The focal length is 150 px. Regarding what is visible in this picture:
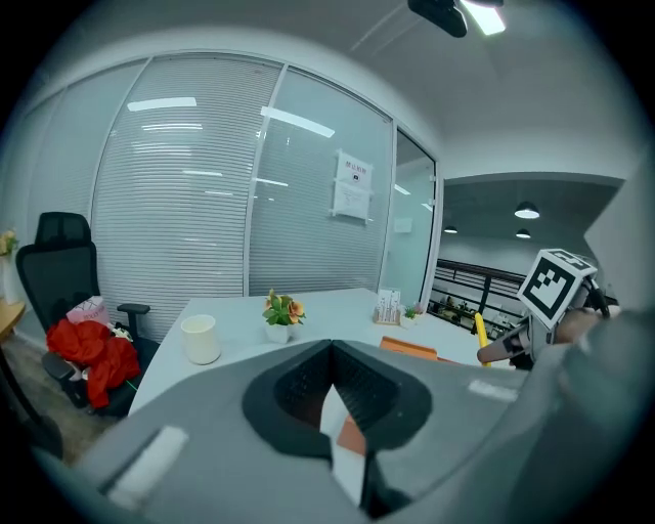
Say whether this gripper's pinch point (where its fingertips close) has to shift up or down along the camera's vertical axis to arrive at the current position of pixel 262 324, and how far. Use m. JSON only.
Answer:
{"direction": "down", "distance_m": 0.147}

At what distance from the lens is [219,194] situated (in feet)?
2.28

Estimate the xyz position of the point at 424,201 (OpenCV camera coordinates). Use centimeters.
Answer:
(117.5, -79.0, 166.3)

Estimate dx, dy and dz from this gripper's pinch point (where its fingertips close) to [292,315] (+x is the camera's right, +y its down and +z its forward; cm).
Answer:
(-10.0, 7.3, 25.8)

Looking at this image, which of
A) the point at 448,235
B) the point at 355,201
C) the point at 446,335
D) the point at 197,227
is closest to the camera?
the point at 446,335

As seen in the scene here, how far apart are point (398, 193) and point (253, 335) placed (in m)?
1.68

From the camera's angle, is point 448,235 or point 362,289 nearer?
point 362,289

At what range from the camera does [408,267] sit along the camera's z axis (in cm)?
192.3

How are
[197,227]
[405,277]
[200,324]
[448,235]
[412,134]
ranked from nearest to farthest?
[200,324] < [197,227] < [412,134] < [405,277] < [448,235]

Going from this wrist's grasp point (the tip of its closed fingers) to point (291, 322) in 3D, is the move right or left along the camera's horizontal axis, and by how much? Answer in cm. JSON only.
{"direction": "left", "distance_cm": 10.4}

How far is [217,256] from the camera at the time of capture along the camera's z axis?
29.59 inches

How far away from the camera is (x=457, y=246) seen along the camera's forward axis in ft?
15.94

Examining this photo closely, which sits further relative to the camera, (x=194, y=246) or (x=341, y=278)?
(x=341, y=278)

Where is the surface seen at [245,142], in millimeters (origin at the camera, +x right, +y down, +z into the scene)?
(-481, -700, 685)

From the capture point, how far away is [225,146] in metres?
0.64

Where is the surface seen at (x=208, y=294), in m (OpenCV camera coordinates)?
(-0.699, 0.171, 0.754)

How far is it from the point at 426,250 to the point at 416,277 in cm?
38.8

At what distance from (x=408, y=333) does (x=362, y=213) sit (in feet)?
2.97

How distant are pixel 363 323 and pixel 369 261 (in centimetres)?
78.4

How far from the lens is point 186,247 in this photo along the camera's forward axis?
66.2 cm

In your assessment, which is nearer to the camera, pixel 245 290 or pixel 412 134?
pixel 245 290

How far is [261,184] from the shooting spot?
791 mm

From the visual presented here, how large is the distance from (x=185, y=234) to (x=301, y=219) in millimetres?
675

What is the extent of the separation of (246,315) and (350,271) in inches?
32.91

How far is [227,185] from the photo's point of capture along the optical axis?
2.309 ft

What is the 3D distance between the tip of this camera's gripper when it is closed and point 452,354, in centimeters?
50.2

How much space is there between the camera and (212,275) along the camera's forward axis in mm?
754
